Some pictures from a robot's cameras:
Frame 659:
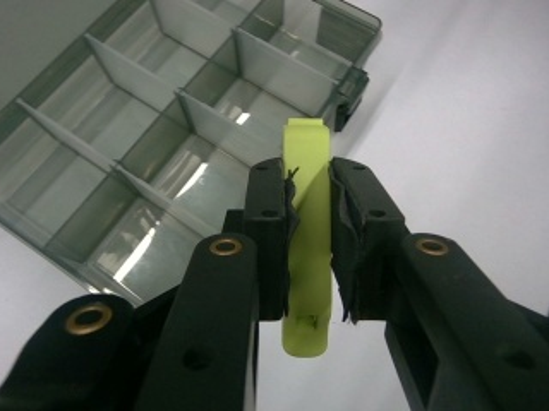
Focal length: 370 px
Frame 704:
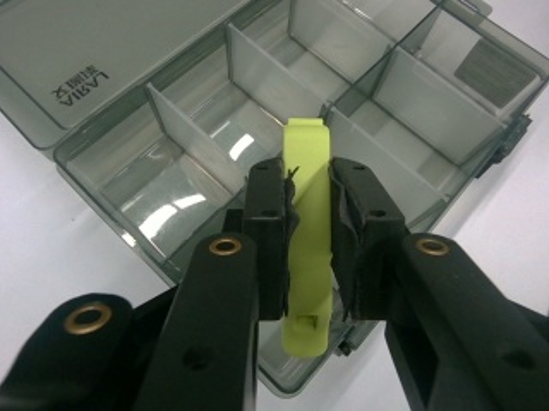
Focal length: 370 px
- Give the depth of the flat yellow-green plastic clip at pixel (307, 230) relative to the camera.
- ~94 mm.
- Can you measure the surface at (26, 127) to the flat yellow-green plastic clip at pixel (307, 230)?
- ~168 mm.
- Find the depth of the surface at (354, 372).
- ~165 mm.
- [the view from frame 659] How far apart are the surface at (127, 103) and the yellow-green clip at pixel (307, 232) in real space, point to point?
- ~182 mm.
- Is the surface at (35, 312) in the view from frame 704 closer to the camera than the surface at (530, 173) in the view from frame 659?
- Yes.
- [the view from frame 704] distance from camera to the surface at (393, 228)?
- ~74 mm.
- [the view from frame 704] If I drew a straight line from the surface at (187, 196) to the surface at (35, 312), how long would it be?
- ~84 mm.
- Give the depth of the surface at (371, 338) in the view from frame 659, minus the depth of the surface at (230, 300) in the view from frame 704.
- 133 mm.
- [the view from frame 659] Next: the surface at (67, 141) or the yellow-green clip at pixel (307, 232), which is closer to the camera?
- The yellow-green clip at pixel (307, 232).
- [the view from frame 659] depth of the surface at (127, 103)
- ~231 mm.
